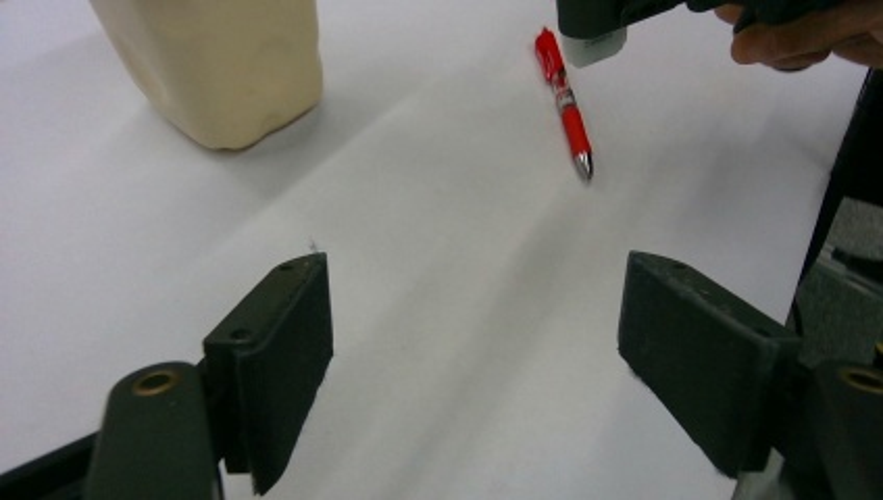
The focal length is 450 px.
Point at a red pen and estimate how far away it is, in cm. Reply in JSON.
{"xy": [565, 98], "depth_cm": 29.5}
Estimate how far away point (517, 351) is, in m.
0.208
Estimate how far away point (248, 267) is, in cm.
21.6
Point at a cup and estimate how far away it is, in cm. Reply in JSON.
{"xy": [223, 63], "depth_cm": 20.1}
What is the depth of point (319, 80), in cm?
26.0
